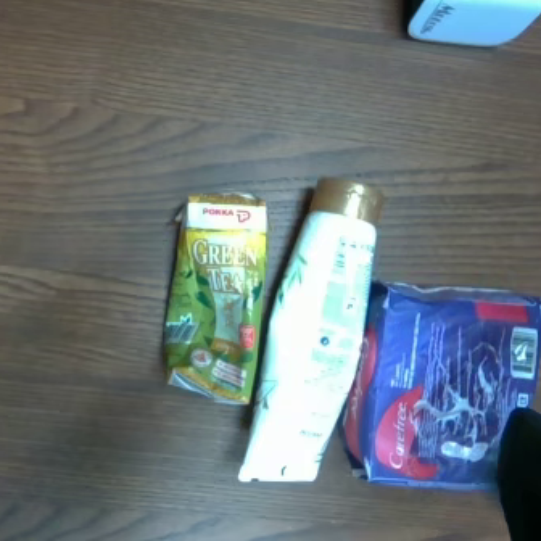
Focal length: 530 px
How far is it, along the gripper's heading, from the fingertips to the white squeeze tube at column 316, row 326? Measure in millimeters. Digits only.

222

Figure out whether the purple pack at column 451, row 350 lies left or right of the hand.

right

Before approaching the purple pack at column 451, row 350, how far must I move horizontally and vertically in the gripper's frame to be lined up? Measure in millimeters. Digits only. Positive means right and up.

[151, -131]

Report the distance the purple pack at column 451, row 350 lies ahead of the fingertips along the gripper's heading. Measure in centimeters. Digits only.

20.3

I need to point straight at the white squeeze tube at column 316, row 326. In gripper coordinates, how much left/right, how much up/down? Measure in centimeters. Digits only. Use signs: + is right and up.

[6.7, -12.5]

